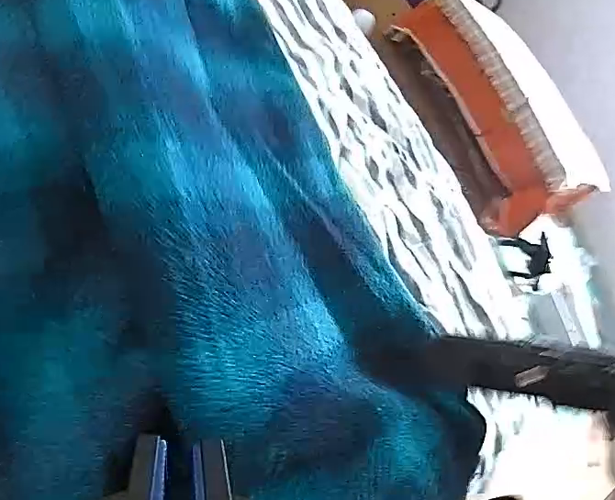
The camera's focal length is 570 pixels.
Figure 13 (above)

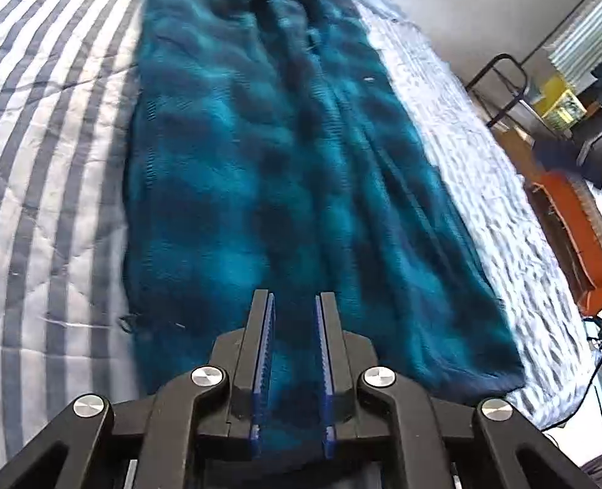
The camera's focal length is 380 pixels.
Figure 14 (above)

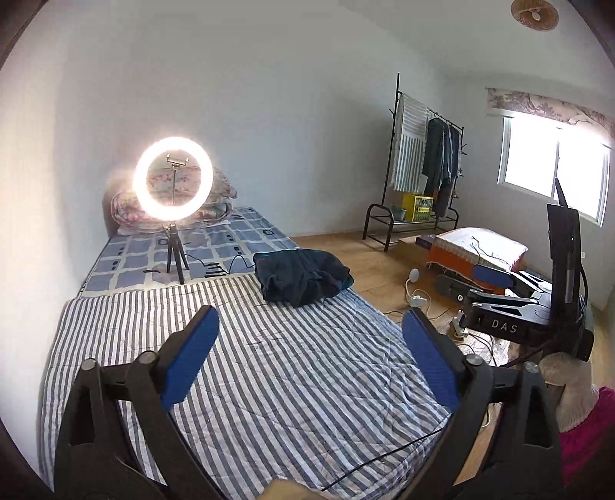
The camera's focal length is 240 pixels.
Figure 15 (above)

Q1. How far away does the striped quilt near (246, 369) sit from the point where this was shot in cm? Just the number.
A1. 45.7

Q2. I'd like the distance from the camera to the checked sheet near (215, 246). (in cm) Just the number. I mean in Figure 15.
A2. 106.7

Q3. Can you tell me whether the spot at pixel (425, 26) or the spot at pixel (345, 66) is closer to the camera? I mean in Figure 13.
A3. spot at pixel (345, 66)

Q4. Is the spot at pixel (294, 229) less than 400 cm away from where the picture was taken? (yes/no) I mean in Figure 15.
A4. yes

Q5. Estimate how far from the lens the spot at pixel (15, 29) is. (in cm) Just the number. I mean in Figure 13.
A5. 13.8

